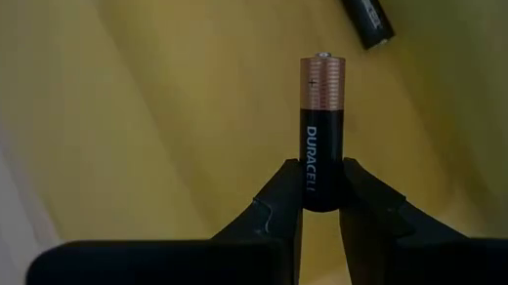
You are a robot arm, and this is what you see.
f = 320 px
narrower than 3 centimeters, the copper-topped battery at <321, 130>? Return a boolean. true
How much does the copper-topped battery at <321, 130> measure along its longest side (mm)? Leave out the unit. 46
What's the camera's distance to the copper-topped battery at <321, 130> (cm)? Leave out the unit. 9.1
